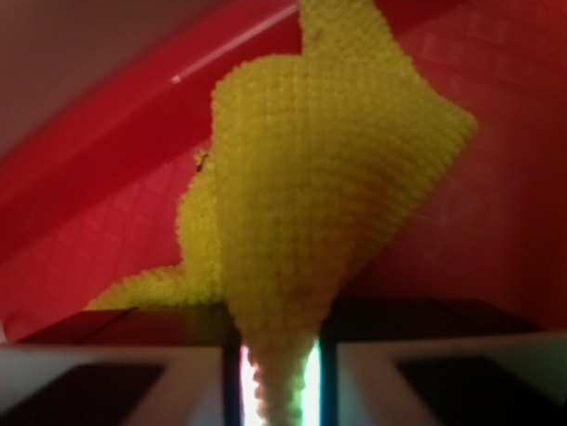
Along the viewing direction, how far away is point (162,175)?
7.6 cm from the camera.
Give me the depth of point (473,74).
Its depth is about 6.6 cm.
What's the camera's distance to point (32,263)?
It's 8.2 cm away.
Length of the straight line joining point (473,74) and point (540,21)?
roughly 2.2 cm
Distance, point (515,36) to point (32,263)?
13.7 cm or so.
